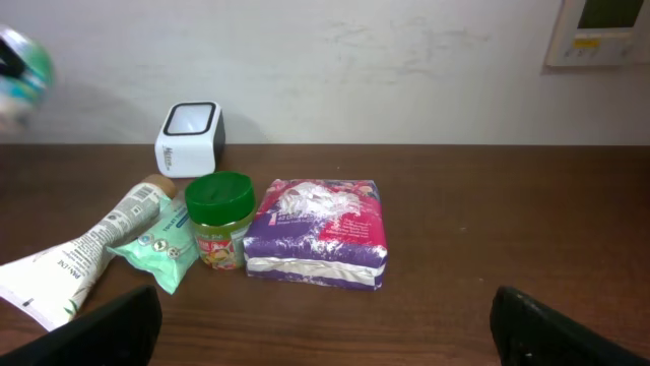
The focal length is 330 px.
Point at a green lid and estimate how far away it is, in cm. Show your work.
Position in the image: (219, 196)
Endpoints: (187, 206), (253, 190)
Span in pixels = sqrt((253 - 187)^2 + (206 - 190)^2) = 68 px
Real span: about 6.2 cm
Depth = focal length * real span / span in pixels = 330 * 6.2 / 68 = 30.1 cm
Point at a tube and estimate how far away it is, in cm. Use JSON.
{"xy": [48, 280], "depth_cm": 27.7}
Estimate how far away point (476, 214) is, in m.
0.424
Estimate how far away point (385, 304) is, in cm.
30.2
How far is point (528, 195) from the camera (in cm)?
46.1
